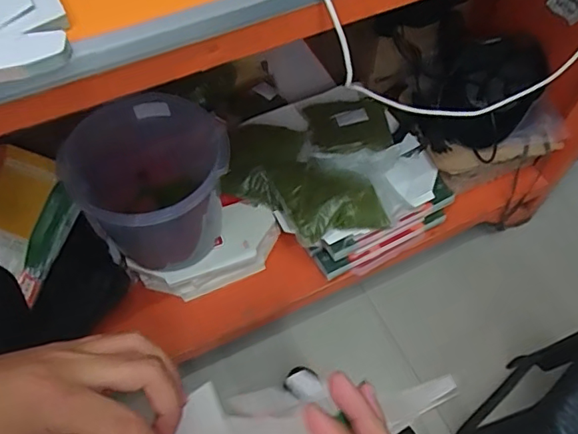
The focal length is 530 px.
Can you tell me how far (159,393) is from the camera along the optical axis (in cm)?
29.2

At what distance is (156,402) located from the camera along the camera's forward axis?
0.292m

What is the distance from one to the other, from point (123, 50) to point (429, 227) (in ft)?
2.546

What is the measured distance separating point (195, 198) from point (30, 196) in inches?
10.56

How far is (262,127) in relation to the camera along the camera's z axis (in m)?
1.072

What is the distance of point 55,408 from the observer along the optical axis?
260 millimetres

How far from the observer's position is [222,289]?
3.286 feet

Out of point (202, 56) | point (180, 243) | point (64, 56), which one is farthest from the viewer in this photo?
point (180, 243)

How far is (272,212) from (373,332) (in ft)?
1.150

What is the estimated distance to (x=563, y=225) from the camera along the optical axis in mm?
1217

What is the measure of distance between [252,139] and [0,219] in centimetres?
46.7

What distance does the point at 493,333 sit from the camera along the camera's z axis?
3.647ft

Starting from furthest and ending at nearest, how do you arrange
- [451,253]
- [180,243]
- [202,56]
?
1. [451,253]
2. [180,243]
3. [202,56]

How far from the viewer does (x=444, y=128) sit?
1.052 metres

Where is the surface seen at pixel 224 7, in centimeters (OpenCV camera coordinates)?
(-5.2, -16.7, 42.5)

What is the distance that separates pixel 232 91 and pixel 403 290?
61.3cm

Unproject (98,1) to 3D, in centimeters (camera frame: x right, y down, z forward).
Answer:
(-23.5, -26.5, 65.4)

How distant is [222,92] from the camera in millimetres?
1262

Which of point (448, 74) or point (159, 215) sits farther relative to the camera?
point (448, 74)

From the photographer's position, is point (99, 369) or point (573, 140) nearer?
point (99, 369)

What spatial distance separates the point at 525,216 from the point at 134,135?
88.4 cm

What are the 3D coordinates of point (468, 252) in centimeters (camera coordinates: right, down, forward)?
(41.8, 8.3, 123.8)

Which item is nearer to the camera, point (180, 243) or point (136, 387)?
point (136, 387)
